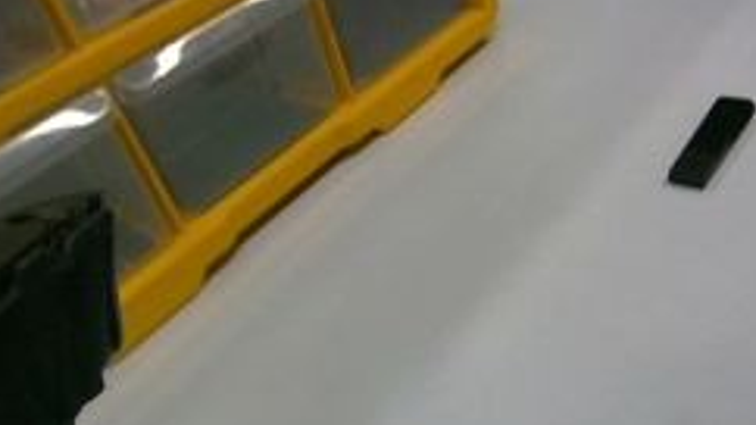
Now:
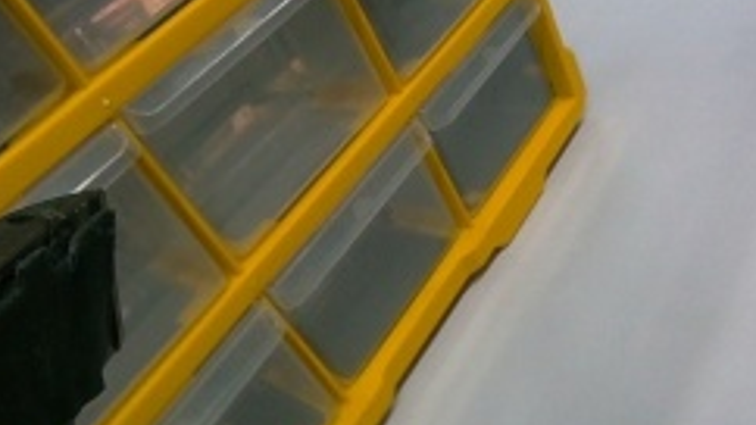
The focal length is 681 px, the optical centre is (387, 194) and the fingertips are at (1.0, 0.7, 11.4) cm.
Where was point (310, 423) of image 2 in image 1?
[137, 246]
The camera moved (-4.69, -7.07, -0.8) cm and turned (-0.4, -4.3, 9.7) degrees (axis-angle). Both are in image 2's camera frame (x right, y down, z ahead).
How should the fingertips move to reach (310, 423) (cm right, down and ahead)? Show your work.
Match in image 1: (137, 246)
Lens distortion: small
With the camera's turn undone = (137, 246) rotated by (0.4, 4.3, -9.7) degrees = (205, 276)
Disparity in y = 276 - 423 = -147 px
Pixels from centre = 276 - 194 = 82 px
Depth = (focal length * move down - pixels from centre * move ahead) / disparity = (681 * (-7.07) - 82 * (-0.8)) / (-147) = (-4814.67 - (-65.6)) / (-147) = -4749.07 / (-147) = 32.3 cm
Right of the camera = (x - centre x) * depth / focal length = (310 - 387) * 32.3 / 681 = -3.7 cm
Down from the camera = (y - centre y) * depth / focal length = (423 - 194) * 32.3 / 681 = 10.9 cm
From the fingertips = (right, down, depth) - fingertips = (-3.7, 10.9, 32.3) - (1.0, 0.7, 11.4) = (-4.7, 10.2, 20.9) cm
Would closing now pinch that exact spot? no
